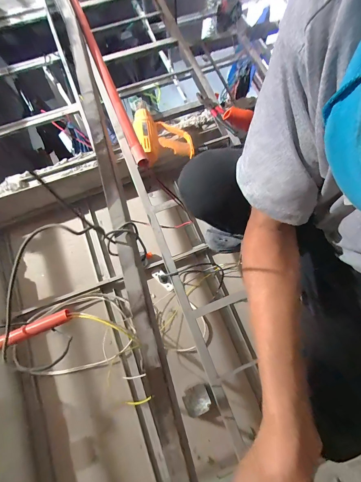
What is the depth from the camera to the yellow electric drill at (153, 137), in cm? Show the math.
Edges: (139, 102), (191, 158)
Physical size parallel to the image plane ≈ 26.1 cm
Size in pixels = √((191 − 139)² + (158 − 102)²) = 76 px
Focal length ≈ 240 px
Distance from the camera = focal length × physical size ÷ size in pixels = 240 × 26.1 ÷ 76 = 82.4 cm
